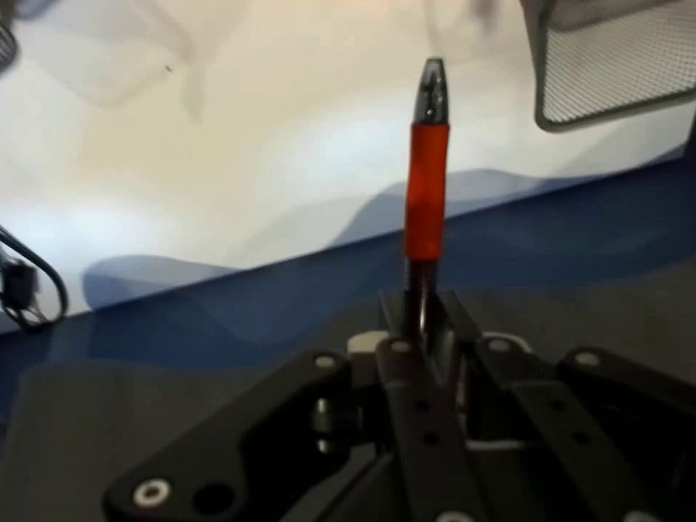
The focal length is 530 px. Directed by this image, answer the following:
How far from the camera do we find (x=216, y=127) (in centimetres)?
45.1

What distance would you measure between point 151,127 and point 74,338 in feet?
1.16

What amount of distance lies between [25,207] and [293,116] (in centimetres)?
28.4

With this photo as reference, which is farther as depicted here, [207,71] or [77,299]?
[77,299]

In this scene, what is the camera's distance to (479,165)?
529 mm

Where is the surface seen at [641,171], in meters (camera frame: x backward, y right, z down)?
(-0.555, 0.297, -0.091)

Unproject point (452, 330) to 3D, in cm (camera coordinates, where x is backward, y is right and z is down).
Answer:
(-14.1, 2.7, 1.8)

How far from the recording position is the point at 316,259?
0.61m

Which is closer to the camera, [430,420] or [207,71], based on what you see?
[430,420]

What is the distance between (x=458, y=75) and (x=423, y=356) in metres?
0.36

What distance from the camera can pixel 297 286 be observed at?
1.976ft

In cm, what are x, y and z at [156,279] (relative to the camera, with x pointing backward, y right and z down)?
(-62.8, -23.0, 2.2)

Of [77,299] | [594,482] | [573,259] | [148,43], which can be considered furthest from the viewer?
[77,299]

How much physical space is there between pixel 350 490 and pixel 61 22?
39.7 cm

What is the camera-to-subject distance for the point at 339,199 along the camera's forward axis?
0.54m

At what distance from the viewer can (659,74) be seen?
296mm

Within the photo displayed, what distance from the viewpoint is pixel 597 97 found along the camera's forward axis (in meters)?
0.30

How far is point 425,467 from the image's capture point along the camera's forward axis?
0.08m

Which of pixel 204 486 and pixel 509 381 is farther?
pixel 509 381

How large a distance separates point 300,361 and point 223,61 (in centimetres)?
34.1

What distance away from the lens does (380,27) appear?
0.39m

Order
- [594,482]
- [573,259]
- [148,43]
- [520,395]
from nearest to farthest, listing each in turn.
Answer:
[594,482], [520,395], [148,43], [573,259]

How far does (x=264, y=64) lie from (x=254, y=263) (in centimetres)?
27.0
